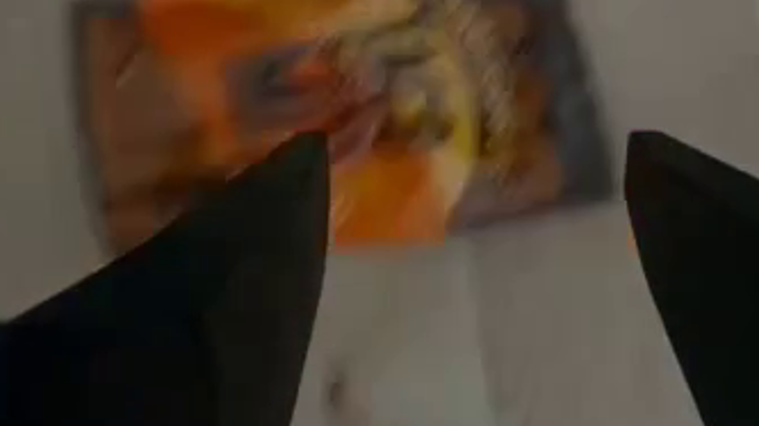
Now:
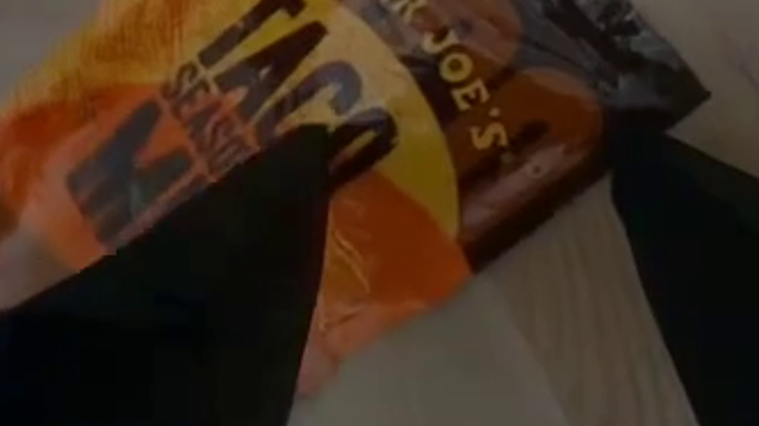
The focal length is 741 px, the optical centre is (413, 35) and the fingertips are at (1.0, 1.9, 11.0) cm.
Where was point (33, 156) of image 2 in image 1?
[194, 31]
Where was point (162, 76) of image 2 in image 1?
[319, 31]
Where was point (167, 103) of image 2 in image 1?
[316, 49]
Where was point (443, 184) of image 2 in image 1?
[459, 177]
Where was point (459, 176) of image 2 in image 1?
[470, 177]
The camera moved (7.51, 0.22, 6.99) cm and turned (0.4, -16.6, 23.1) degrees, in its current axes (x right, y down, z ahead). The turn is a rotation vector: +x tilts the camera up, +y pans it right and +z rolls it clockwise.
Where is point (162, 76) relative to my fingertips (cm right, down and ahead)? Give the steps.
Same point in image 1: (319, 31)
Lens distortion: small
Corrected for the turn = (319, 31) rotated by (-0.4, 16.6, -23.1) degrees = (537, 30)
Shift in x = 537 - 162 = 375 px
Pixels from centre = 537 - 413 = 124 px
Depth = (focal length * move right - pixels from centre * move ahead) / shift = (741 * 7.51 - 124 * 6.99) / 375 = (5564.91 - 866.76) / 375 = 4698.15 / 375 = 12.5 cm
Right of the camera = (x - centre x) * depth / focal length = (162 - 413) * 12.5 / 741 = -4.2 cm
Down from the camera = (y - centre y) * depth / focal length = (76 - 35) * 12.5 / 741 = 0.7 cm
Offset = (right, down, depth) - fingertips = (-4.2, 0.7, 12.5) - (1.0, 1.9, 11.0) = (-5.2, -1.2, 1.5) cm
Would closing now pinch that exact spot? no
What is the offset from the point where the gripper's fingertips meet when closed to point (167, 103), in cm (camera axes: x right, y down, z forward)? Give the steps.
Same point in image 1: (316, 49)
Lens distortion: small
Corrected for the turn = (316, 49) rotated by (-0.4, 16.6, -23.1) degrees = (541, 48)
Shift in x = 541 - 167 = 374 px
Pixels from centre = 541 - 413 = 128 px
Depth = (focal length * move right - pixels from centre * move ahead) / shift = (741 * 7.51 - 128 * 6.99) / 374 = (5564.91 - 894.72) / 374 = 4670.19 / 374 = 12.5 cm
Right of the camera = (x - centre x) * depth / focal length = (167 - 413) * 12.5 / 741 = -4.1 cm
Down from the camera = (y - centre y) * depth / focal length = (103 - 35) * 12.5 / 741 = 1.1 cm
Offset = (right, down, depth) - fingertips = (-4.1, 1.1, 12.5) - (1.0, 1.9, 11.0) = (-5.1, -0.8, 1.5) cm
Would closing now pinch that exact spot? no
